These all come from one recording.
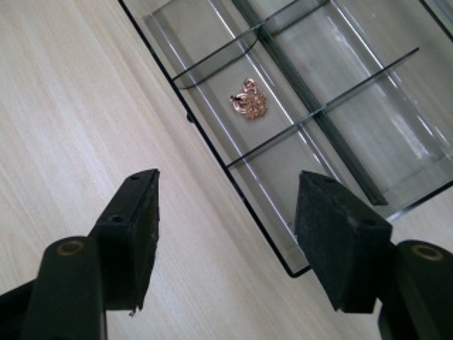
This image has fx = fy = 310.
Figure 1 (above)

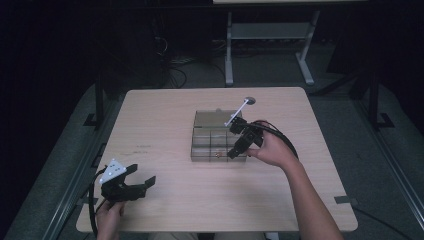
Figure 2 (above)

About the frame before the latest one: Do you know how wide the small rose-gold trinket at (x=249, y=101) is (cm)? About 1.9 centimetres.
